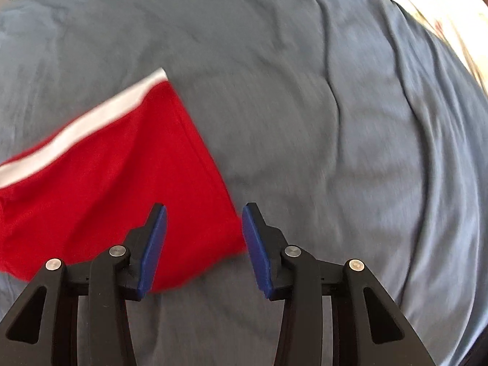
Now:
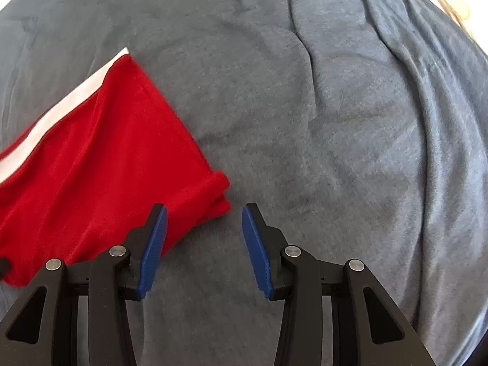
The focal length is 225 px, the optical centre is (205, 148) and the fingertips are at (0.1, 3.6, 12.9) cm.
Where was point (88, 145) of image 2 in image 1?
[118, 167]
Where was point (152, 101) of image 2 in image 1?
[186, 133]
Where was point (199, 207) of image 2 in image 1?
[224, 247]
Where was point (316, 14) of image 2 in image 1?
[349, 62]
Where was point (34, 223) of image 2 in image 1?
[56, 231]
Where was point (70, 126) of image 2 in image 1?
[100, 141]
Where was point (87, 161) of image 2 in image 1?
[118, 182]
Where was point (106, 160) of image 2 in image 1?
[137, 185]
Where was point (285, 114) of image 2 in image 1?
[307, 166]
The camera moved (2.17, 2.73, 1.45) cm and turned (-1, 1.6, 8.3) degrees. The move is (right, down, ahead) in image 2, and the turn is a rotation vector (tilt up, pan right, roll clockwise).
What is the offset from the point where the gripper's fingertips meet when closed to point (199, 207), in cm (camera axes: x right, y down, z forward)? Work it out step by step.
Match in image 1: (224, 247)
Lens distortion: small
With the camera's turn undone = (224, 247) rotated by (1, -1.6, -8.3) degrees = (231, 239)
Parallax in x = 231 - 199 = 32 px
Pixels from centre = 231 - 205 = 26 px
Depth = (focal length * move right - pixels from centre * move ahead) / parallax = (225 * 2.17 - 26 * 1.45) / 32 = (488.25 - 37.7) / 32 = 450.55 / 32 = 14.1 cm
Right of the camera = (x - centre x) * depth / focal length = (199 - 205) * 14.1 / 225 = -0.4 cm
Down from the camera = (y - centre y) * depth / focal length = (207 - 148) * 14.1 / 225 = 3.7 cm
Offset = (right, down, depth) - fingertips = (-0.4, 3.7, 14.1) - (0.1, 3.6, 12.9) = (-0.5, 0.1, 1.2) cm
Is that point where the fingertips would close? maybe
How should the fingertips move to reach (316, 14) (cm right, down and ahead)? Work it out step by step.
Match in image 1: (349, 62)
Lens distortion: too large to triangulate
Estimated depth ~ 21.3 cm
Right of the camera ~ 13.5 cm
Down from the camera ~ -16.3 cm
Offset = (right, down, depth) - fingertips = (13.5, -16.3, 21.3) - (0.1, 3.6, 12.9) = (13.4, -19.9, 8.4) cm
Is that point where the fingertips would close? no
